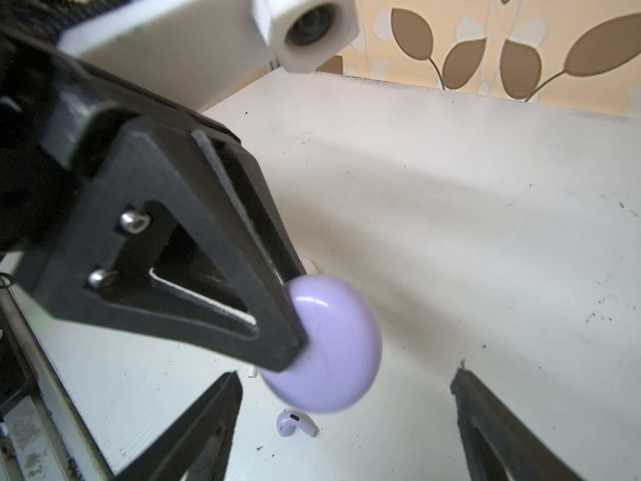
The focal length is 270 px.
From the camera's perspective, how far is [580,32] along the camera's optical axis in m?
0.381

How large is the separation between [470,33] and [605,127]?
277 millimetres

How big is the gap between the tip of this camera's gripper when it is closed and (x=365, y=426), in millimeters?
158

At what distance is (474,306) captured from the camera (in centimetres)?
25.8

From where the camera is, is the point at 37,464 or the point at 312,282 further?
the point at 37,464

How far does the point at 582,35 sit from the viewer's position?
38.1cm

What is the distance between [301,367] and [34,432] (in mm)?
327

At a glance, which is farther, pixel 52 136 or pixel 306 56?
pixel 306 56

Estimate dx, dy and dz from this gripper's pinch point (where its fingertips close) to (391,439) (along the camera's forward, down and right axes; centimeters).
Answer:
(11.6, 9.8, 4.8)

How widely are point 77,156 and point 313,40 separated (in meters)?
0.079

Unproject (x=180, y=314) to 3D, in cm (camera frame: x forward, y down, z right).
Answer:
(9.6, 2.3, -4.6)

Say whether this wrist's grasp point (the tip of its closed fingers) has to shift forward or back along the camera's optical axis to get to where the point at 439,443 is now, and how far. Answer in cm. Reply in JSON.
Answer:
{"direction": "forward", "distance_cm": 10.7}

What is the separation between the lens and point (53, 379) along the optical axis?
30.6 cm

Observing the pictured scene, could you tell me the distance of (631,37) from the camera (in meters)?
0.349

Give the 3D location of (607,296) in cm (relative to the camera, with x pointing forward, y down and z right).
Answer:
(23.5, 5.1, 27.8)

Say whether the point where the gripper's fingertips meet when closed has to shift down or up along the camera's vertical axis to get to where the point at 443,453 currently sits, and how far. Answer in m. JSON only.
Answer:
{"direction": "down", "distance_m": 0.102}

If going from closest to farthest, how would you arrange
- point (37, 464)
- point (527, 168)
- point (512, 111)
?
point (37, 464) < point (527, 168) < point (512, 111)

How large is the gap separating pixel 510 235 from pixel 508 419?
29.3 cm

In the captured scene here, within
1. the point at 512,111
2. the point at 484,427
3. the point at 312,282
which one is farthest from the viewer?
the point at 512,111

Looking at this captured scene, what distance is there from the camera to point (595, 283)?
244mm

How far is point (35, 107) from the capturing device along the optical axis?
7.4 cm

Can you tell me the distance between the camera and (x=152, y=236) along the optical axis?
3.71 inches

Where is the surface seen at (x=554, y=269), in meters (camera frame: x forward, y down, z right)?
(0.261, 0.029, 0.246)

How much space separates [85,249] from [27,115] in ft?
0.111

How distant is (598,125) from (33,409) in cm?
79.3

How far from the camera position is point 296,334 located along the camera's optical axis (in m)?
0.092

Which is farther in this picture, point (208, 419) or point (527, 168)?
point (527, 168)
